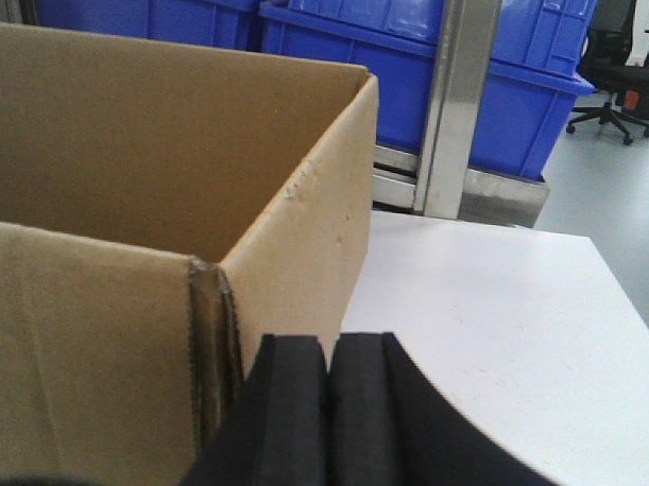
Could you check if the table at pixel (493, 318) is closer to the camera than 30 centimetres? no
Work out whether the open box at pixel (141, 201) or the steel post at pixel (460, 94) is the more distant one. the steel post
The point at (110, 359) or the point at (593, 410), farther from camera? the point at (593, 410)
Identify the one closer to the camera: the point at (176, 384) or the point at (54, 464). the point at (176, 384)
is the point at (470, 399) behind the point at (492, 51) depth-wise no
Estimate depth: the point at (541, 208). ~76.8 centimetres
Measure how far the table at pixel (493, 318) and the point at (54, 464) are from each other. ~45.4 centimetres
